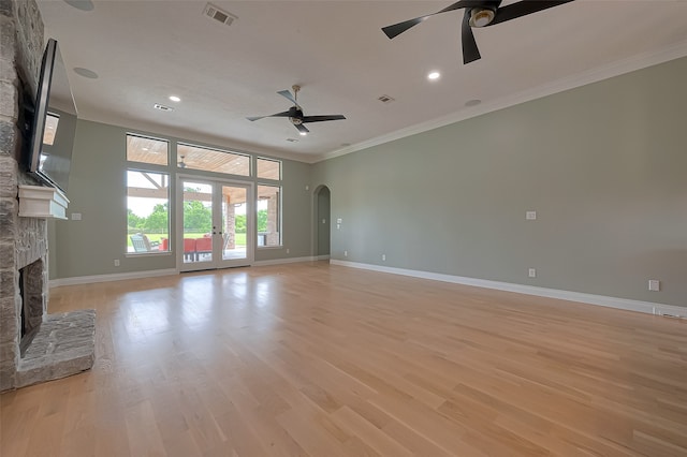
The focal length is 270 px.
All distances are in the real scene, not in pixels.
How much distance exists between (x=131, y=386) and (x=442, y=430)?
1995 mm

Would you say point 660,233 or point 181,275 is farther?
point 181,275

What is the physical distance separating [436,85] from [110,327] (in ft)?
17.0

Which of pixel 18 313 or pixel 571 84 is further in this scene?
pixel 571 84

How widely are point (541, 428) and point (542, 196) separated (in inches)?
150

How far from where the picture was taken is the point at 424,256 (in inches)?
226

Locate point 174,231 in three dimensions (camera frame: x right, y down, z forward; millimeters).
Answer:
(-3843, 61, 6148)

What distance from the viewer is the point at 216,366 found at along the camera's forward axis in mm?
2092

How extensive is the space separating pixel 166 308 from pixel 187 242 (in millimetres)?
3176

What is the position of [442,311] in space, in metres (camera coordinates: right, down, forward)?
(1.27, 1.07, 3.47)

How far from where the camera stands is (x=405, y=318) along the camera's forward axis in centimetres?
322

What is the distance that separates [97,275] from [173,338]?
13.4 feet

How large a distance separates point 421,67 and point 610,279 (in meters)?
3.82

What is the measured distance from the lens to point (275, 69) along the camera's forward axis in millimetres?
3641

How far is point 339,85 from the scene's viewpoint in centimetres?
407

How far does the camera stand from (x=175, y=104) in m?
4.73

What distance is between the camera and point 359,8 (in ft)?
8.64

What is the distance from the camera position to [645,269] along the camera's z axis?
342cm

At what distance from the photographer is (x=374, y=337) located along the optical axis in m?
2.65

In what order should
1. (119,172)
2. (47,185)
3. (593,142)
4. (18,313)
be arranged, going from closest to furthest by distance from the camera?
(18,313)
(47,185)
(593,142)
(119,172)

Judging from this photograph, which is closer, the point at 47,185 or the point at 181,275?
the point at 47,185

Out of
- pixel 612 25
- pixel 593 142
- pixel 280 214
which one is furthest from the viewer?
pixel 280 214

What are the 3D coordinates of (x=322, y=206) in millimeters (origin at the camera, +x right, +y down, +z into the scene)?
(-706, -742, 9125)
